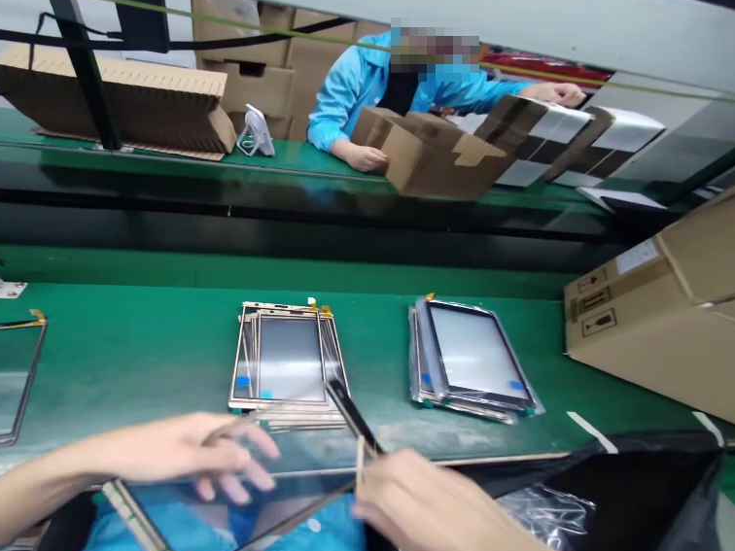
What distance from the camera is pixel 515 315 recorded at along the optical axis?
70.5 centimetres

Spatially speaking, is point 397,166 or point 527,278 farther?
point 397,166

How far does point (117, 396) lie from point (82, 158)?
928 millimetres

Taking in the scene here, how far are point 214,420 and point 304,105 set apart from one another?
139.0 cm

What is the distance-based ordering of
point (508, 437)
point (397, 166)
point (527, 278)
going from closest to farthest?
point (508, 437) < point (527, 278) < point (397, 166)

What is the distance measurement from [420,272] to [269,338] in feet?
1.515

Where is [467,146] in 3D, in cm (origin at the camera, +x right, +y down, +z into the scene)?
(26.9, -49.9, 108.0)

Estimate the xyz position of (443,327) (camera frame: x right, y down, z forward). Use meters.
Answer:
(0.110, 0.109, 0.525)

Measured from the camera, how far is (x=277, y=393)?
13.68 inches

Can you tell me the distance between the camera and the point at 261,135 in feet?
3.067

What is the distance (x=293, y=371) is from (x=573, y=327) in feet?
1.809

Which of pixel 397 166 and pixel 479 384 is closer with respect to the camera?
pixel 479 384

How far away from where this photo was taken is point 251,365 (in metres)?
0.369

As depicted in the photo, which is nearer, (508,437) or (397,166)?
(508,437)

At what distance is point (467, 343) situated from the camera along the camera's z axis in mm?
513

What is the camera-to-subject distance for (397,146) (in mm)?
1057

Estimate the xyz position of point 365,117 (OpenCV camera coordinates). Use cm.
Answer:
(-2.6, -73.9, 120.7)

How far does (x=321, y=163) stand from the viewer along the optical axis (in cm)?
118.3

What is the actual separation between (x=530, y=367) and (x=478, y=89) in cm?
140.8

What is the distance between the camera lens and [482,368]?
1.575ft

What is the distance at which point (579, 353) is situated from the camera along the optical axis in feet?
2.062

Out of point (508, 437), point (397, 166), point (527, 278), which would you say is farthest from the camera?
point (397, 166)

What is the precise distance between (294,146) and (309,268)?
91.3 centimetres
